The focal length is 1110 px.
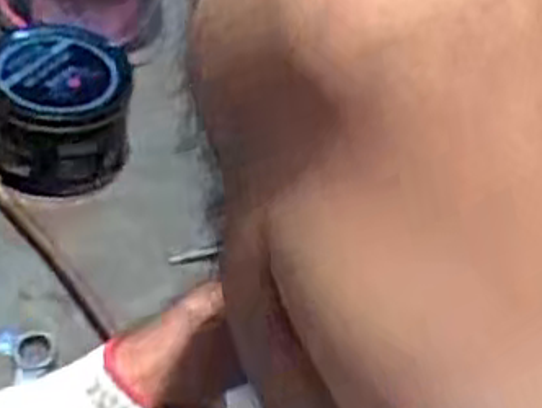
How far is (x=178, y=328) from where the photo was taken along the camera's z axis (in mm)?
520

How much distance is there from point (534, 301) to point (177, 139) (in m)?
0.749

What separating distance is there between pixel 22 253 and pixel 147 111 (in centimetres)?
18.2

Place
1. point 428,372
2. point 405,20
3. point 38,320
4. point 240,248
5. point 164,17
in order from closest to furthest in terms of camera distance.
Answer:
point 405,20 → point 428,372 → point 240,248 → point 38,320 → point 164,17

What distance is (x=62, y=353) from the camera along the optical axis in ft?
2.758

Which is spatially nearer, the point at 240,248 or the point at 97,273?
the point at 240,248

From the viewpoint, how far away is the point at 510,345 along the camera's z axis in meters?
0.303

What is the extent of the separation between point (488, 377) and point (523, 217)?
0.046 meters

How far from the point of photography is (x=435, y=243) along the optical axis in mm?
291

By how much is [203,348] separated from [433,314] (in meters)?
0.241

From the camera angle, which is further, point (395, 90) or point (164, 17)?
point (164, 17)

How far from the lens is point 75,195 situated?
97.5cm

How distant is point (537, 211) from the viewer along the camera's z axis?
292mm

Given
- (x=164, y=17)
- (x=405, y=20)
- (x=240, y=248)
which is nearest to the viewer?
(x=405, y=20)

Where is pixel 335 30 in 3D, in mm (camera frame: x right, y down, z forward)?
(16, -44, 279)

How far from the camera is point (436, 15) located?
0.904 ft

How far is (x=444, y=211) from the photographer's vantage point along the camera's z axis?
0.288 metres

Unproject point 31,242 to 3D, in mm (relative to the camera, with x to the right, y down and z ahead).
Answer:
(-200, 32, 915)

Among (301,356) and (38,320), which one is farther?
(38,320)

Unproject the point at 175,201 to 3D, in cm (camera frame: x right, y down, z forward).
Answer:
(-8.8, -0.2, 101.2)

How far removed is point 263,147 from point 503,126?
0.066 meters

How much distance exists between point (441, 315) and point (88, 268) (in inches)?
24.51

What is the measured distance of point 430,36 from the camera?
276 millimetres
